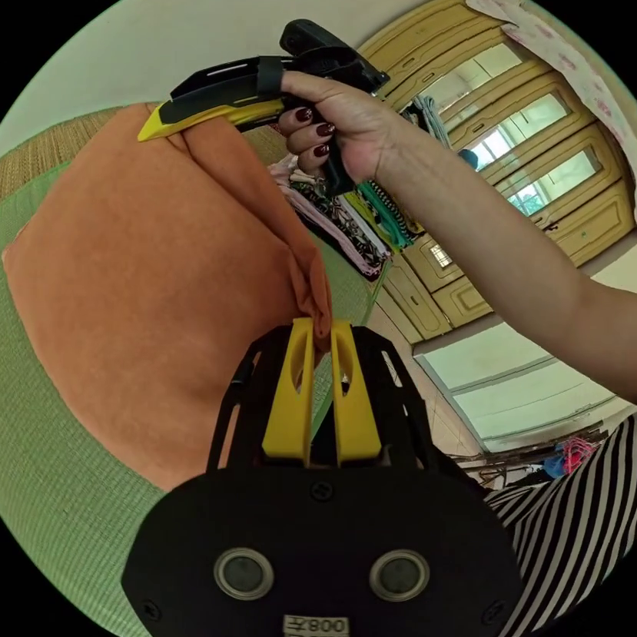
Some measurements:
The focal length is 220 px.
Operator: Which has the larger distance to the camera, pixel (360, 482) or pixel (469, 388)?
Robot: pixel (469, 388)
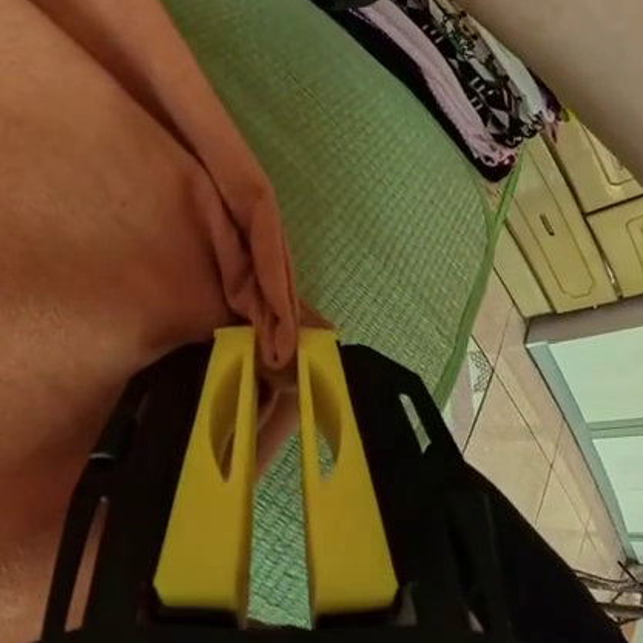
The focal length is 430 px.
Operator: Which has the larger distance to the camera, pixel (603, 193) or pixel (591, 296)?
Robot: pixel (591, 296)
